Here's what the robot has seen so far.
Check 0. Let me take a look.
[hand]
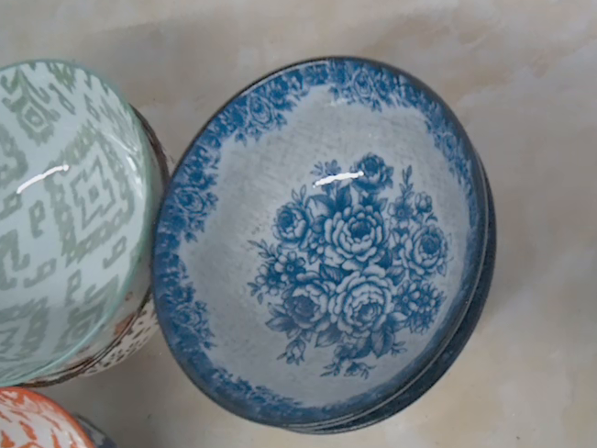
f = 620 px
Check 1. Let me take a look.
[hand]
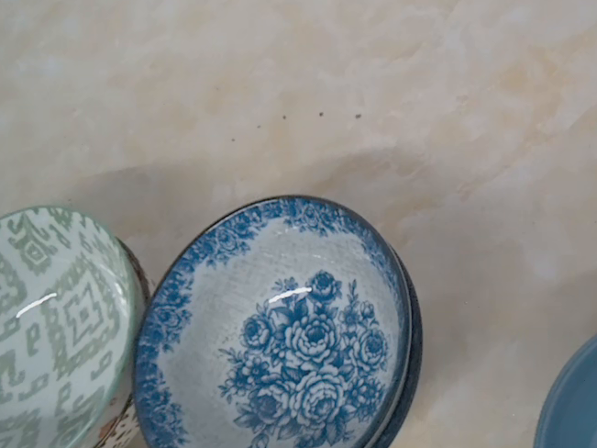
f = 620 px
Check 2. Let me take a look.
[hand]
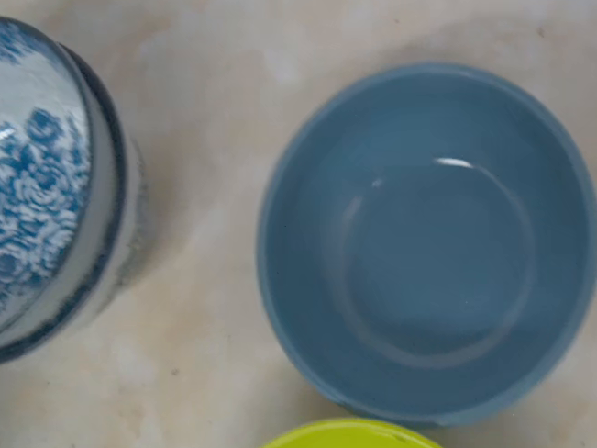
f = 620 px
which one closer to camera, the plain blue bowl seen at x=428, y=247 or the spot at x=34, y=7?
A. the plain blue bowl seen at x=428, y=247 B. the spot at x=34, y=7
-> A
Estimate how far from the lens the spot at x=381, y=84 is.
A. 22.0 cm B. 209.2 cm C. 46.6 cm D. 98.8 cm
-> A
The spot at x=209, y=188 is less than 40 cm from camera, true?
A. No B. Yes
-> B
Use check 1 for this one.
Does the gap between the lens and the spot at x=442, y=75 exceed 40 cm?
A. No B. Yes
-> A
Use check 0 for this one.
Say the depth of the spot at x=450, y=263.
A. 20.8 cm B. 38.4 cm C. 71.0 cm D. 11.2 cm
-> A
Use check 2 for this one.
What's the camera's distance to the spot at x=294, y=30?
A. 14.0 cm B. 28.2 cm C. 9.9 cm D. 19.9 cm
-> B
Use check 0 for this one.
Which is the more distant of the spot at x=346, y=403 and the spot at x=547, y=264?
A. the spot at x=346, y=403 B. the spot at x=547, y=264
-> B
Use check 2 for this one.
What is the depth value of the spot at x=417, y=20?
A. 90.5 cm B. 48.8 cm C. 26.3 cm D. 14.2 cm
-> C
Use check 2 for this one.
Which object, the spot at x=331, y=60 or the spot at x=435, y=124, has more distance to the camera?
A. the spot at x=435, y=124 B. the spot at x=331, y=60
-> B
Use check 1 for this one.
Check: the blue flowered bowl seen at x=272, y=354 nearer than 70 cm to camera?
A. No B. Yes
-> B
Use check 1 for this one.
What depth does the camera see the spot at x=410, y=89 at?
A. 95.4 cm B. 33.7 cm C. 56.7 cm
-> B
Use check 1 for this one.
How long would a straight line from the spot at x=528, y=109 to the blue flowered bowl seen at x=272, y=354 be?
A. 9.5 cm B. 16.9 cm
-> B
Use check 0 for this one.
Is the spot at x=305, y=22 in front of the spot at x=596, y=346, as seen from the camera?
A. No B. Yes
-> A
